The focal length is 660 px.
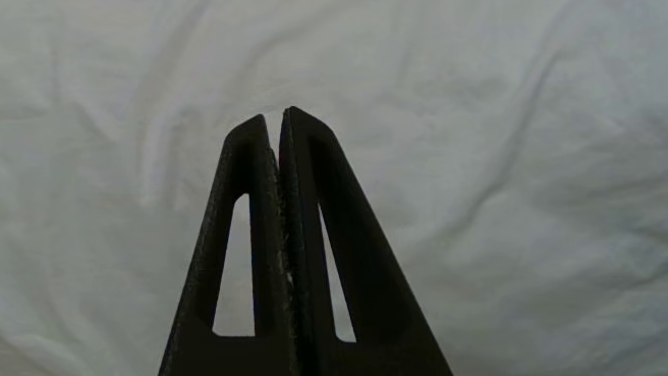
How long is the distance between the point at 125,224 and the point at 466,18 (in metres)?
0.266

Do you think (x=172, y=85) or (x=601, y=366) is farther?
(x=601, y=366)

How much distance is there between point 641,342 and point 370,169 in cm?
22.2

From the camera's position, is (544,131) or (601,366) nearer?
(544,131)

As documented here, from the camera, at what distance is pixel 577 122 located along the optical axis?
1.452ft

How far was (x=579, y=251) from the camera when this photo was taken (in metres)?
0.464

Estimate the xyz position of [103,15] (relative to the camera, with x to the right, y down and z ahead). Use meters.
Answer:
(-0.164, -0.123, 0.450)

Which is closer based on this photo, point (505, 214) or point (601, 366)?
point (505, 214)

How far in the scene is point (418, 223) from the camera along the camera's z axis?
0.443 meters

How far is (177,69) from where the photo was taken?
0.441 m

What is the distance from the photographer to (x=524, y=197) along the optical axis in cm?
45.0

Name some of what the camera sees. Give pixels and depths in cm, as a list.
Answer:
- duvet (73, 43): 44.1 cm

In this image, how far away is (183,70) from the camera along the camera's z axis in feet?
1.446

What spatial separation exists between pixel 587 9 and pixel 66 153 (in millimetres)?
353

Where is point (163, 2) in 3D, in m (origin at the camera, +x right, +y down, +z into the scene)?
(-0.121, -0.132, 0.457)

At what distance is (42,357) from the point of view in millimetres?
455

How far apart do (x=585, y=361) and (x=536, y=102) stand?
18.4 centimetres

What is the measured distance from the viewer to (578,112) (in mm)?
442
